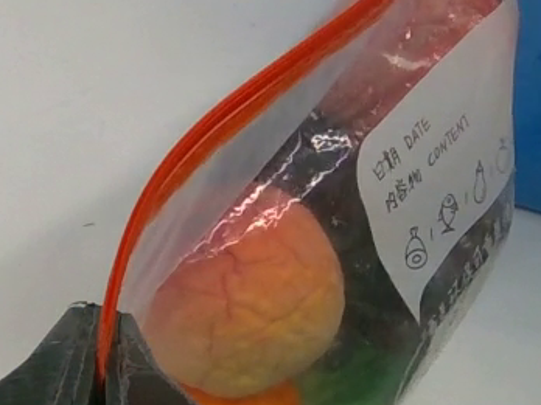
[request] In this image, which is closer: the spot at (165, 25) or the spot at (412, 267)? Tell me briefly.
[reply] I'd say the spot at (412, 267).
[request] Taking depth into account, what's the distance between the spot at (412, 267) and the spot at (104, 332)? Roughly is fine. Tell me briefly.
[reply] It's about 5 inches.
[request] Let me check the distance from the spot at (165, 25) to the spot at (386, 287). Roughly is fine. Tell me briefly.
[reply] 13 inches or so.
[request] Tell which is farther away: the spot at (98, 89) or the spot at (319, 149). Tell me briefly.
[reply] Probably the spot at (98, 89).
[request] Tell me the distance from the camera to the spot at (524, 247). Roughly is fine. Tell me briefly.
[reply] 19 inches, roughly.
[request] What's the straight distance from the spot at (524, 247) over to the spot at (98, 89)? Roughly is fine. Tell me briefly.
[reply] approx 12 inches
